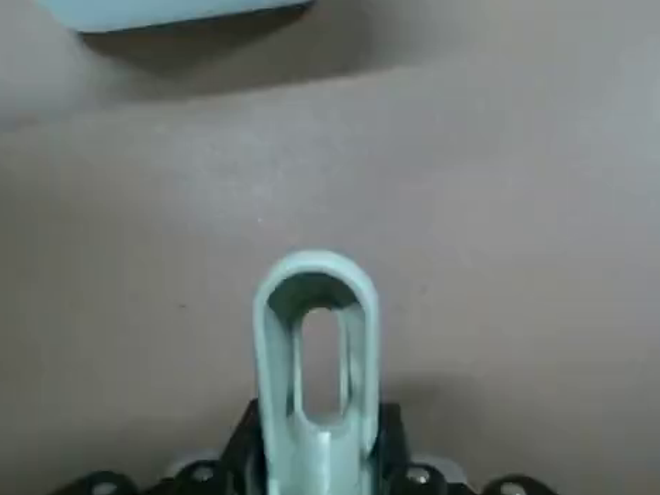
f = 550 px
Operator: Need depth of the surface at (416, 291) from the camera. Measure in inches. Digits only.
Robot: 10.0
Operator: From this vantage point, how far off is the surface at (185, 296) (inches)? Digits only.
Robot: 10.2
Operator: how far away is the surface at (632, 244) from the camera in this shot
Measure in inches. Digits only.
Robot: 9.9
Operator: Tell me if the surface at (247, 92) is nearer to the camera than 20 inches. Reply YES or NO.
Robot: YES
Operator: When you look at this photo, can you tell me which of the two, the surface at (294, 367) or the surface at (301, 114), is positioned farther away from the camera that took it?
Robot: surface at (301, 114)
